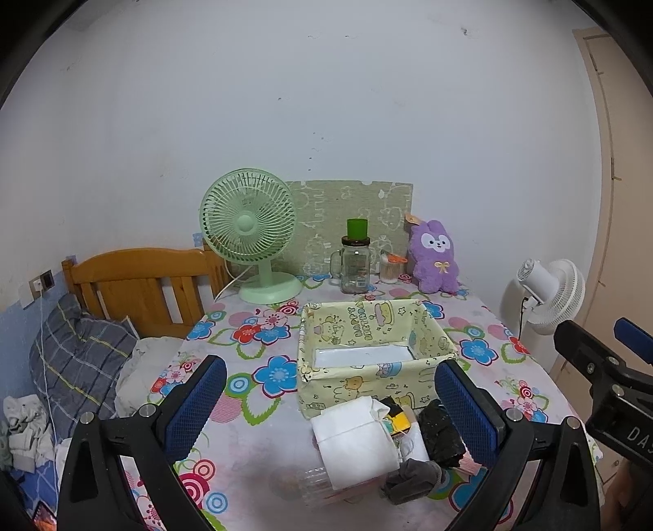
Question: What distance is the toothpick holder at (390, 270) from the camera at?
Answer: 27.3 in

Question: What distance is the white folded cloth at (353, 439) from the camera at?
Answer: 8.5 in

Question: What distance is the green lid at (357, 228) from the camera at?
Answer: 23.6 in

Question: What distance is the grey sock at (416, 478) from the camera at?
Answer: 6.9 in

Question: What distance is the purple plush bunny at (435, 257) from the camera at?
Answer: 25.0 in

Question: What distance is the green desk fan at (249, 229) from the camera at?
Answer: 19.2 in

